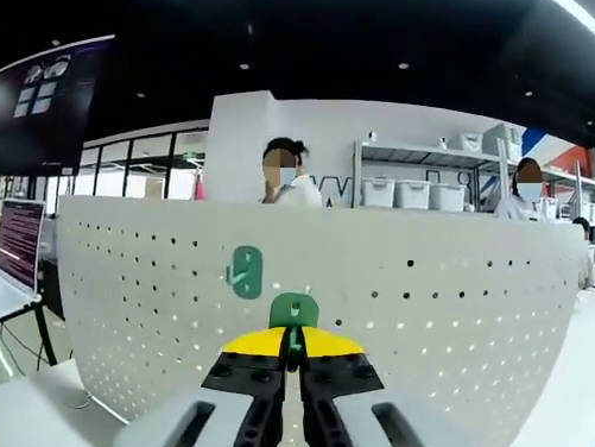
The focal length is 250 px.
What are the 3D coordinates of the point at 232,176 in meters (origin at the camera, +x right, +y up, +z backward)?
(-0.715, 0.512, -2.661)

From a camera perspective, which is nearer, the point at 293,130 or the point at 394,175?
the point at 394,175

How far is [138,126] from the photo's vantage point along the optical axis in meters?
3.50

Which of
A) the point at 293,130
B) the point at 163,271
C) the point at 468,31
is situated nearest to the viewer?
the point at 163,271

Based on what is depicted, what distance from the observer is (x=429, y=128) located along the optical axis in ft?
8.25

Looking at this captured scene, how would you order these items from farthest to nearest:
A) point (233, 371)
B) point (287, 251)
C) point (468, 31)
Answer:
point (468, 31)
point (287, 251)
point (233, 371)

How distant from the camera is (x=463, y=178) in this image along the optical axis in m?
2.48

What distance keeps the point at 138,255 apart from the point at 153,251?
24 mm

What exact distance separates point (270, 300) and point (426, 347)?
0.462 feet

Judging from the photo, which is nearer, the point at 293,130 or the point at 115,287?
the point at 115,287

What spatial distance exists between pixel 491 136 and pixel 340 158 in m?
1.80

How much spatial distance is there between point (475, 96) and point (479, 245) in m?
3.17

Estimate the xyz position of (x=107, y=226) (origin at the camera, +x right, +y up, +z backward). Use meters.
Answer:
(-0.219, -0.007, -0.231)

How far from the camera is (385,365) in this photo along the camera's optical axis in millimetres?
181

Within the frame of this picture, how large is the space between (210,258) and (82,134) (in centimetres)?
45.1

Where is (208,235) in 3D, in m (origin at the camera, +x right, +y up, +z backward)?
(-0.076, -0.011, -0.206)

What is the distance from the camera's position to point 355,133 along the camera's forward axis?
2649 mm

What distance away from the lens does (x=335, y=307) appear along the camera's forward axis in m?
0.19

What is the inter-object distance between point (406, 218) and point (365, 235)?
1.39 inches

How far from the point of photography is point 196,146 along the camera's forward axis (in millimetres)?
3501

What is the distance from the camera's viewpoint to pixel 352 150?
2.65 meters

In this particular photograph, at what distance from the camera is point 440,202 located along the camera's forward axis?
1991 millimetres

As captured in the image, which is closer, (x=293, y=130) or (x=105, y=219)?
(x=105, y=219)
